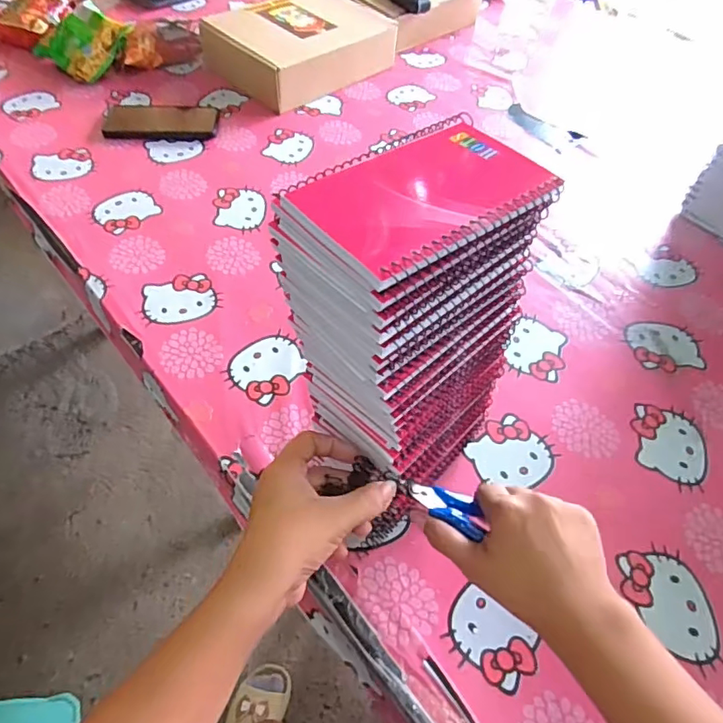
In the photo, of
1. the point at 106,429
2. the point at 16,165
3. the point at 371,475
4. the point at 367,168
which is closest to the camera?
the point at 367,168

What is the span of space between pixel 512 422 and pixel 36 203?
647 millimetres

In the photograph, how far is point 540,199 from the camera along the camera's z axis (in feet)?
0.912

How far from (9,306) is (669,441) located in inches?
65.10

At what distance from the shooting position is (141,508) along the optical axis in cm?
133.4

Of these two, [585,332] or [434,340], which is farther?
[585,332]

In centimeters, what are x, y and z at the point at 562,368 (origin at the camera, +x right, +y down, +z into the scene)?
(22.1, 0.8, 57.7)

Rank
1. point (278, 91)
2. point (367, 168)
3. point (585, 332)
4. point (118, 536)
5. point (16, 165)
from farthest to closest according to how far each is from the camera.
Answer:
point (118, 536)
point (278, 91)
point (16, 165)
point (585, 332)
point (367, 168)

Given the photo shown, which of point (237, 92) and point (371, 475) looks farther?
point (237, 92)

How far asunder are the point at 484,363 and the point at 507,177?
0.144 metres

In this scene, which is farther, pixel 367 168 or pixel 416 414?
pixel 416 414

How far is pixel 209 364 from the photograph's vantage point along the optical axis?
1.804 feet

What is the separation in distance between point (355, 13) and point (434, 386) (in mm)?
847

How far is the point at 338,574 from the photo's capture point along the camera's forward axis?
0.430m

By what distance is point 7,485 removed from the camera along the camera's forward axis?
1.344 metres

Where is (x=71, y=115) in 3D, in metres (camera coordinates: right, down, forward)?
(-0.448, -0.380, 0.812)

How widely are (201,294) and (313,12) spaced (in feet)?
2.022

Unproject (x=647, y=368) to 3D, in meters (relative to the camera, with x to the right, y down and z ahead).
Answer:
(0.318, 0.008, 0.585)

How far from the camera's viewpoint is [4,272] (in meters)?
1.450

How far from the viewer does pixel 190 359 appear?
0.552 m

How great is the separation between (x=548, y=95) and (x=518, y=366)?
2.118 feet

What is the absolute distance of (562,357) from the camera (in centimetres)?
58.5

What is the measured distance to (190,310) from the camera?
59.3 cm
